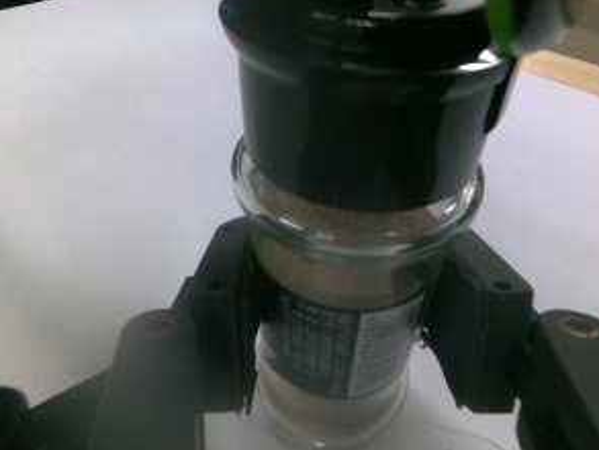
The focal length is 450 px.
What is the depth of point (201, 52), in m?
0.296
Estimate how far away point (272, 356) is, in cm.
8.6
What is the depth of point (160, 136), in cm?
22.2
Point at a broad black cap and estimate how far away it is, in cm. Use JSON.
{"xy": [375, 76], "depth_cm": 4.2}
